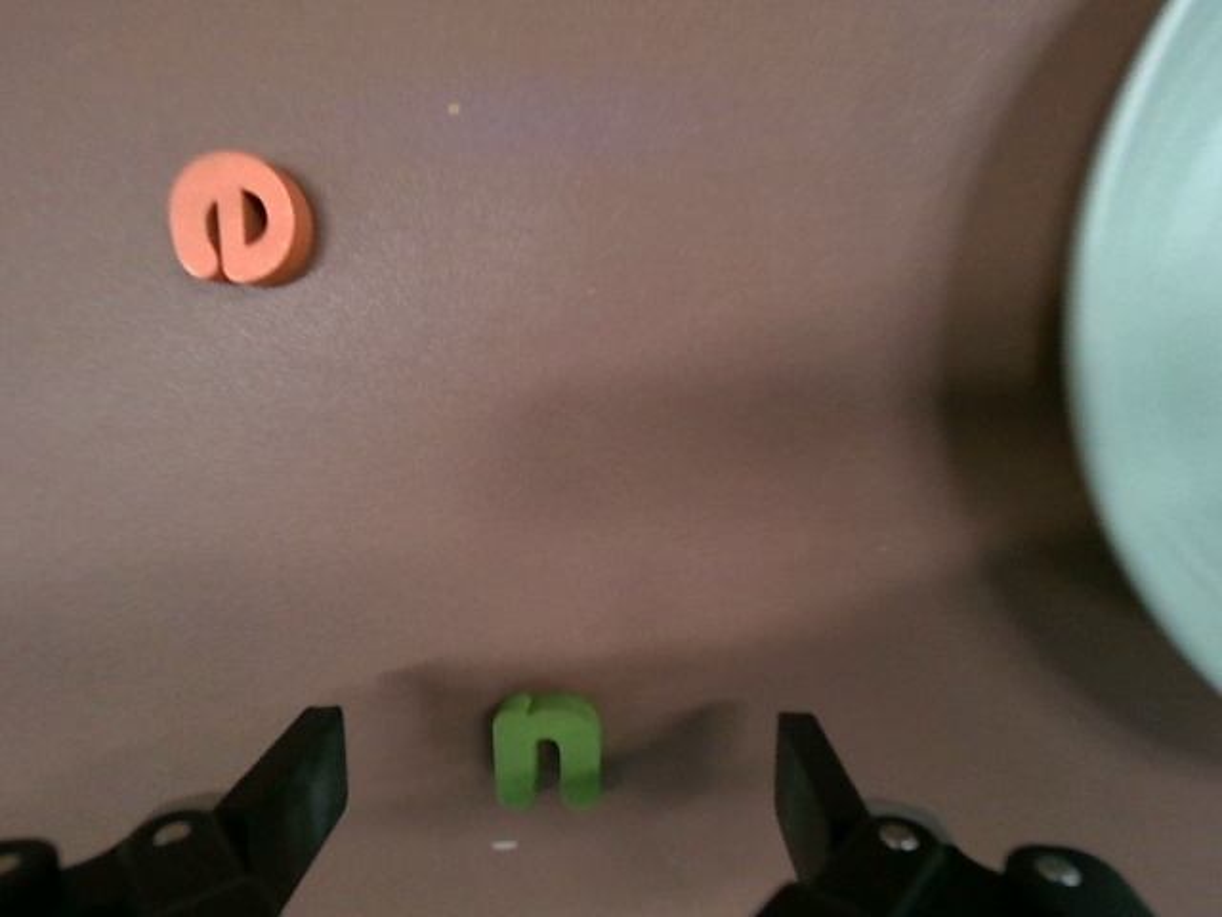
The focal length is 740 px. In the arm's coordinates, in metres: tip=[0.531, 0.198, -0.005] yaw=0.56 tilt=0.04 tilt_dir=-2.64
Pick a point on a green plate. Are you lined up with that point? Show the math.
Green plate: at (1142, 342)
Going straight down, the gripper lands at: (567, 730)
Gap right in the picture ~ 0.114 m
Gap up in the picture ~ 0.083 m
Picture right, in the arm's axes = (cos(yaw), sin(yaw)) = (cos(0.56), sin(0.56)) = (0.847, 0.531)
Picture up, in the arm's axes = (-sin(yaw), cos(yaw)) = (-0.531, 0.847)
Move = gap right * picture right + gap up * picture up = 0.114 * (0.847, 0.531) + 0.083 * (-0.531, 0.847) = (0.052, 0.131) m
New position = tip + move = (0.531, 0.198) + (0.052, 0.131) = (0.583, 0.329) m
Distance to move = sqrt(0.052**2 + 0.131**2) = 0.141 m
Lined up (within 0.02 m)? 0.141 >= 0.02, so no
